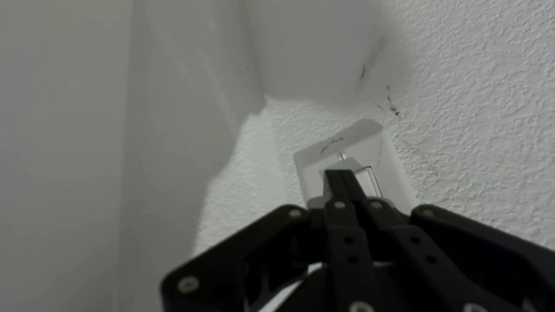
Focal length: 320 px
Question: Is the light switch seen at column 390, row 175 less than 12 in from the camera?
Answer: yes

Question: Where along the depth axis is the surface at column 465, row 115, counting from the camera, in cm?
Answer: around 19.5 cm

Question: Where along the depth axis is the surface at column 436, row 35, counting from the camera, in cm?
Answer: around 22.1 cm

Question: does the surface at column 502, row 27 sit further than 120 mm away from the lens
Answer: yes

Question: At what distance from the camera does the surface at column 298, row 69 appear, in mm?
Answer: around 285 mm

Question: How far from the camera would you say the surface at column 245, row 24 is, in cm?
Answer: around 33.2 cm

